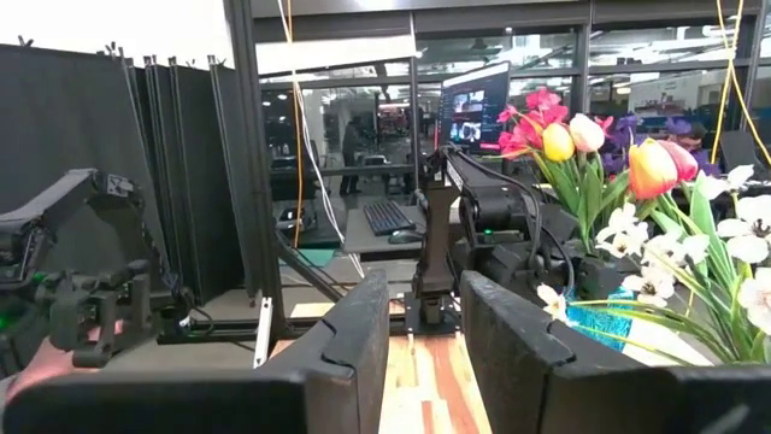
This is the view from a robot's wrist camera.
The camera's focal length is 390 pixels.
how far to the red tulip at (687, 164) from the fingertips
about 33.1 centimetres
